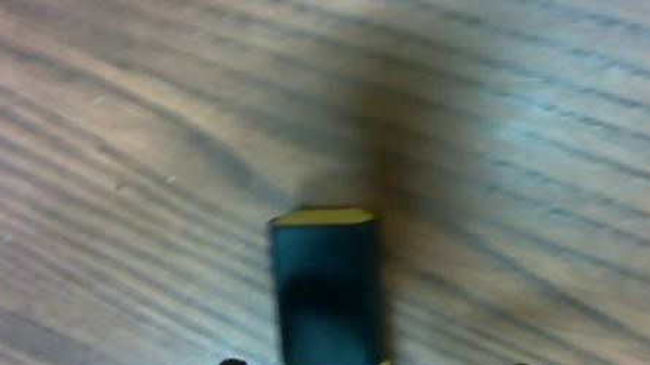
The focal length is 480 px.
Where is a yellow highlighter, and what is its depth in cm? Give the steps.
Location: (325, 238)
Opposite edges: (283, 349), (383, 340)
Size in pixels = √((383 - 283)² + (349 - 340)²) = 100 px
True size ≈ 2.2 cm
Depth = focal length · true size / size in pixels = 480 · 2.2 / 100 = 10.6 cm
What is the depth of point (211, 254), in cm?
11.9
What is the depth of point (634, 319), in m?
0.113
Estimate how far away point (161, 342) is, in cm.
12.4
